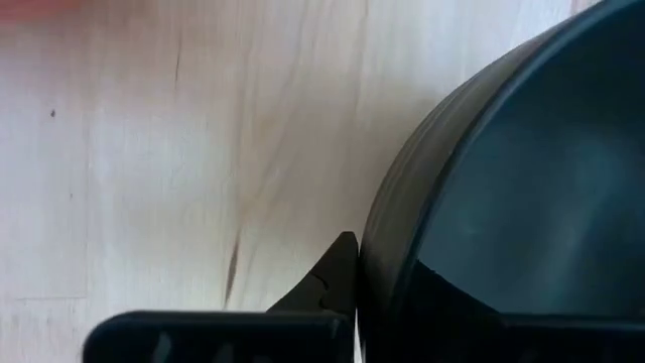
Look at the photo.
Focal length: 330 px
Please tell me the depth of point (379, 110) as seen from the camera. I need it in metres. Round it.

The estimated depth of point (379, 110) from the camera is 0.14 m.

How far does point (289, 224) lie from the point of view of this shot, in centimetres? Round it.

The z-distance from the camera to point (289, 224) is 14 cm.

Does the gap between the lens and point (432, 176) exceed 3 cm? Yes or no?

yes

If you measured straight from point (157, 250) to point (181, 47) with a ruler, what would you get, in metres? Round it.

Point (157, 250) and point (181, 47) sit about 0.08 m from each other.

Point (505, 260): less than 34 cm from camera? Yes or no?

yes

